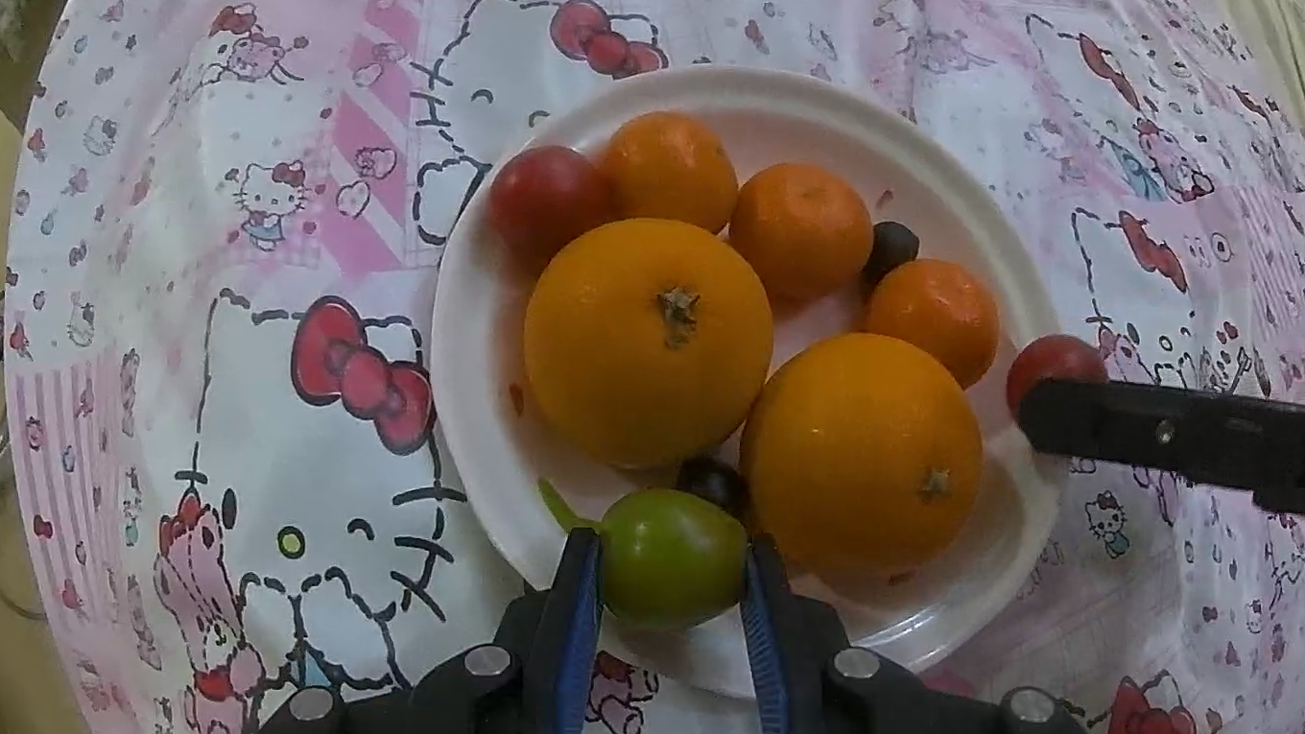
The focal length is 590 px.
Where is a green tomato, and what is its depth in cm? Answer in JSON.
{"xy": [673, 554], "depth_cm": 10.8}
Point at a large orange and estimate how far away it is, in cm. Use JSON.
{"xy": [646, 345], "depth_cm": 12.1}
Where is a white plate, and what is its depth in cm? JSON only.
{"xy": [769, 116], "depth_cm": 18.7}
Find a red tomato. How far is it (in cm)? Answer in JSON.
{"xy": [1051, 354], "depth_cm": 13.2}
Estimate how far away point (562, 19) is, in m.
0.199
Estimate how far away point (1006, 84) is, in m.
0.230
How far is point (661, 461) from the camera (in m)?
0.141
